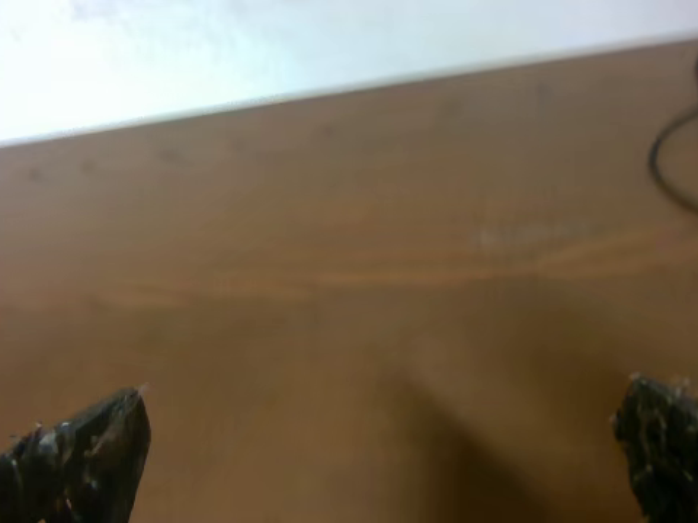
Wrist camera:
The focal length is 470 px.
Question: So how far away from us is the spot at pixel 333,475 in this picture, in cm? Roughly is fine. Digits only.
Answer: 24

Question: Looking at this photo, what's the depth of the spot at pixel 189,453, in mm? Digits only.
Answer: 264

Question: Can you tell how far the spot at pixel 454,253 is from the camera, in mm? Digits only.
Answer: 329

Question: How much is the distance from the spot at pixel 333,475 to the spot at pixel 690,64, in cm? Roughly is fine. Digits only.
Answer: 49

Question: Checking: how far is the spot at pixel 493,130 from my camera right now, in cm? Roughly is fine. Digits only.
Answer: 43

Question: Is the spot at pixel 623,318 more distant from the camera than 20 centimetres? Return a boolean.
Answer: true

